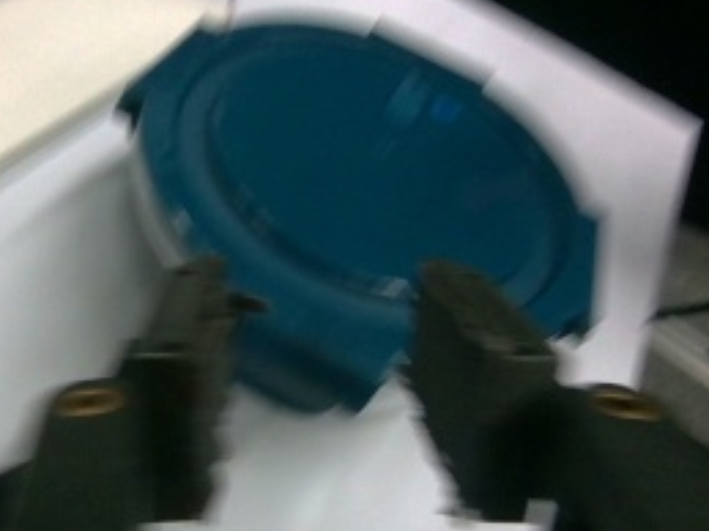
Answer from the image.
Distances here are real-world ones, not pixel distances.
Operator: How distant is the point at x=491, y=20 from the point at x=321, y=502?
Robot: 14.1 inches
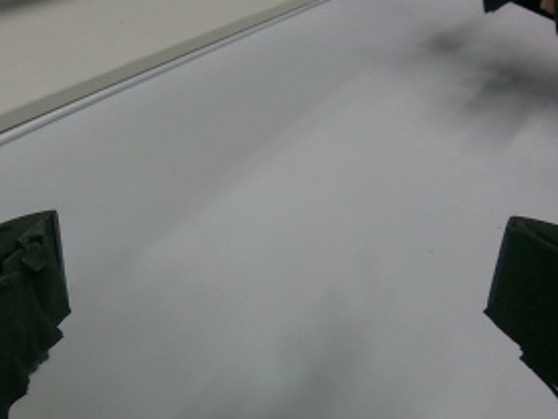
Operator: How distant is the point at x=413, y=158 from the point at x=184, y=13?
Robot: 6.8 inches
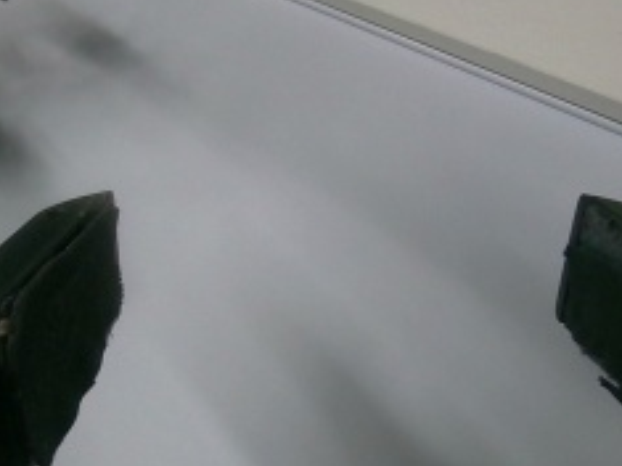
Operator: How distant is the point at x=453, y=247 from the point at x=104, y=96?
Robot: 7.4 inches
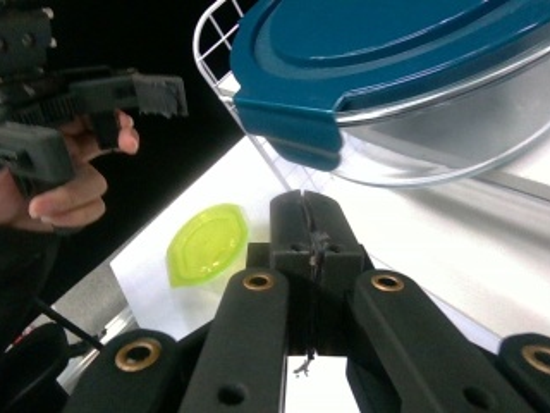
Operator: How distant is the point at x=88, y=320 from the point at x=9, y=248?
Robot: 56.3 inches
